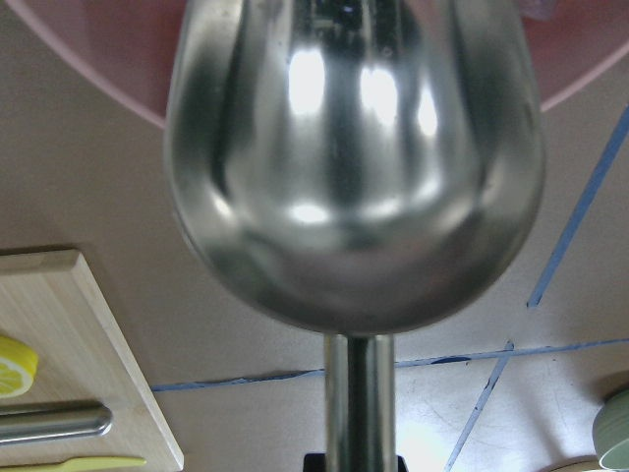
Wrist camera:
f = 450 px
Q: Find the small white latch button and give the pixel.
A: I don't see a small white latch button.
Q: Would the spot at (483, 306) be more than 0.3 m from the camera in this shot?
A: Yep.
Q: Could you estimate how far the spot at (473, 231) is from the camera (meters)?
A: 0.105 m.
